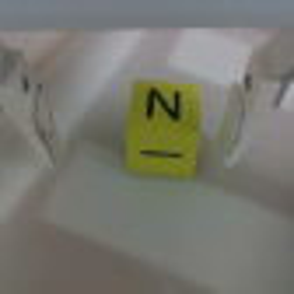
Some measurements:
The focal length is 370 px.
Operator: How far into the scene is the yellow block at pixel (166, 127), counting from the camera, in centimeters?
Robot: 16.2 centimeters
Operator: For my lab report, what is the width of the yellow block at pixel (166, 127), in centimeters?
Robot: 3.1 centimeters
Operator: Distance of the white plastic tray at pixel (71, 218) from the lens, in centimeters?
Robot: 16.9 centimeters
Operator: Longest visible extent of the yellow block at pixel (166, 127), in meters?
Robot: 0.044 meters
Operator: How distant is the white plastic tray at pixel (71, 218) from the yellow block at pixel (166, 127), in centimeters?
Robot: 6.0 centimeters
